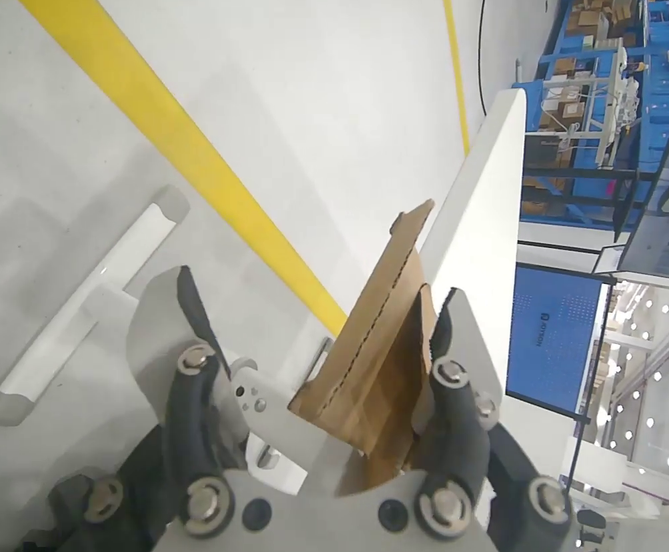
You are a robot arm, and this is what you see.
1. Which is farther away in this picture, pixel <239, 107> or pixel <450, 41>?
Pixel <450, 41>.
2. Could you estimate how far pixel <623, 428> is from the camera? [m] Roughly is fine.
About 4.2 metres.
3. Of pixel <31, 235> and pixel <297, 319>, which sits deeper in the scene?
Pixel <297, 319>.
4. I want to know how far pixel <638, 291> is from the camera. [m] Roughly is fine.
About 4.2 metres.
